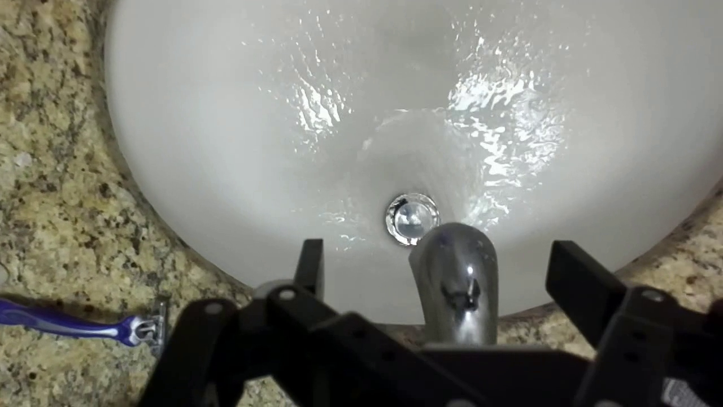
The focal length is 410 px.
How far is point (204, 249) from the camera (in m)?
0.28
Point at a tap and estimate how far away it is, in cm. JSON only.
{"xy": [453, 256], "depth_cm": 19.1}
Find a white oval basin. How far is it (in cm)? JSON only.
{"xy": [260, 125], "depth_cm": 26.6}
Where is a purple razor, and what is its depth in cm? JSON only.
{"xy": [139, 329], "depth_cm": 25.4}
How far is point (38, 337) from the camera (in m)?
0.27
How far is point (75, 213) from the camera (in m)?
0.26
